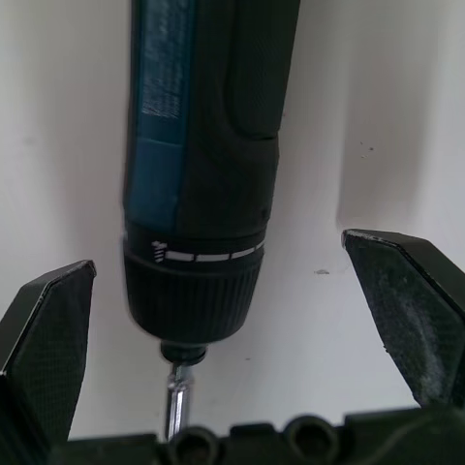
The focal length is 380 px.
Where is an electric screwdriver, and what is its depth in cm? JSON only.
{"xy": [205, 185], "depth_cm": 8.4}
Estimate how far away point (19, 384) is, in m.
0.062
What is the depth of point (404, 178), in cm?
10.1
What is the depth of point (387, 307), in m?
0.084
